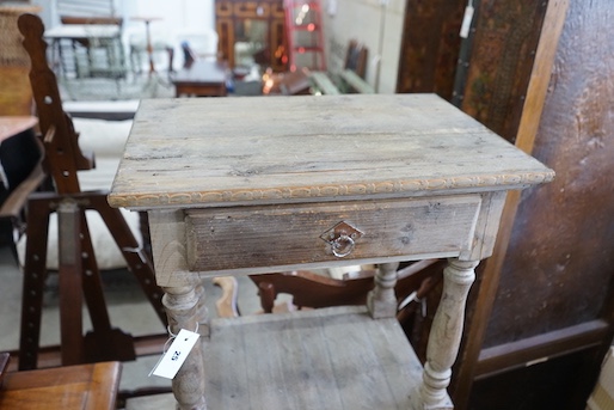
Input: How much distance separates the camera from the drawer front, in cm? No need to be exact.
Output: Close to 96 cm.
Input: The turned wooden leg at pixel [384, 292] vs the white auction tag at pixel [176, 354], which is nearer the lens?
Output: The white auction tag is closer.
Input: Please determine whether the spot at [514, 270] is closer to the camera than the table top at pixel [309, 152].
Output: nope
